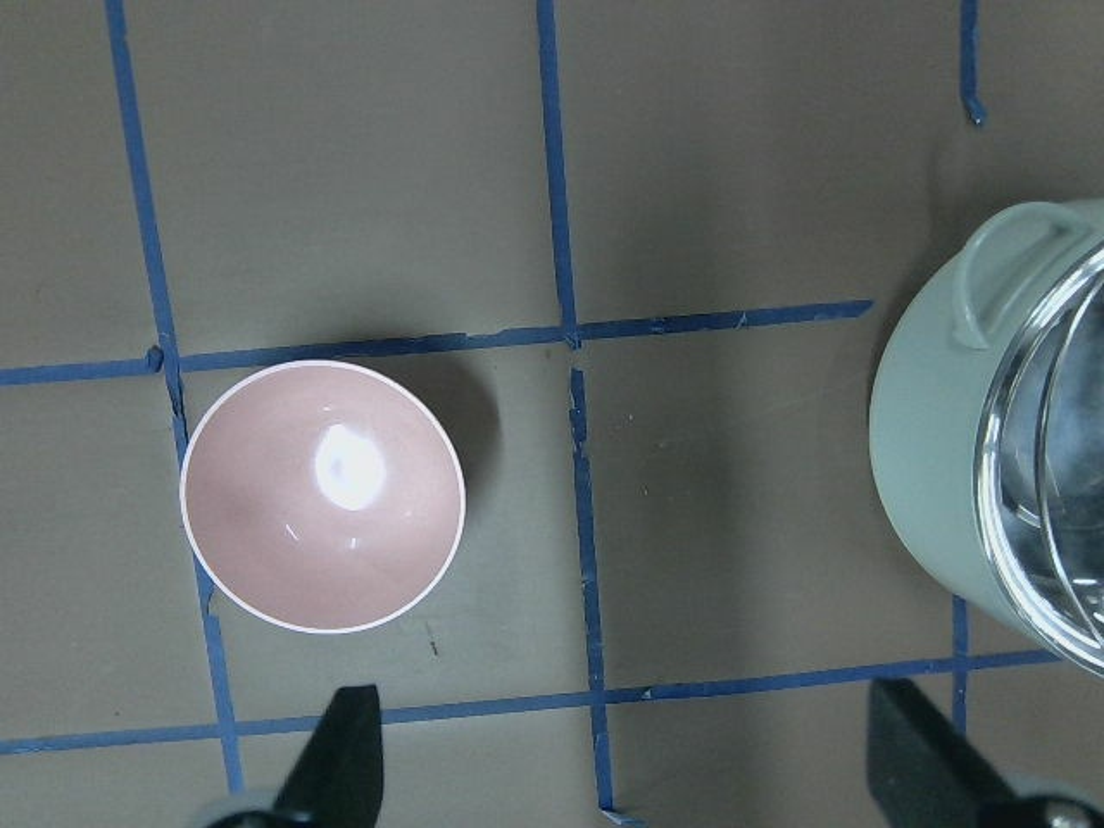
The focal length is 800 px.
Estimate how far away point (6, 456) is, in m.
0.477
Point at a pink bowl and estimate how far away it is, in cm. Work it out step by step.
Pixel: (323, 478)
Edges: (322, 361), (322, 632)
Apparent size = 632 − 361 = 271 px
Actual size ≈ 14.7 cm
Distance = focal length × actual size ÷ apparent size = 800 × 14.7 ÷ 271 = 43.4 cm
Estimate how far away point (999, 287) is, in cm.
38.4
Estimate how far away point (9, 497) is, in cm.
48.1
